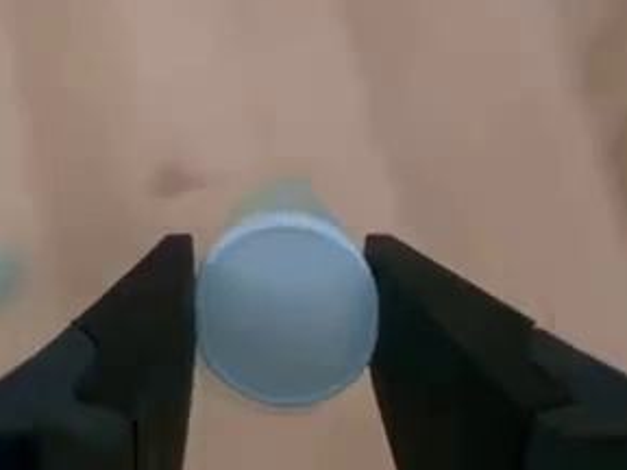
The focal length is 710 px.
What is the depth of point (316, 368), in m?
0.094
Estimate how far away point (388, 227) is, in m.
0.295
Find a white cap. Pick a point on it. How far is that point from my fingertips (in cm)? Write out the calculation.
Where the fingertips would meet: at (278, 287), depth ≈ 10.9 cm
White cap: at (286, 310), depth ≈ 9.4 cm
Forward = object depth − fingertip depth = 9.4 − 10.9 = -1.5 cm
Right of the fingertips ≈ 0.0 cm
Down from the fingertips ≈ 0.0 cm
Total distance = √(forward² + right² + down²) = √((-1.5)² + 0.0² + 0.0²) = 1.5 cm
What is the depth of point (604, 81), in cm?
31.3
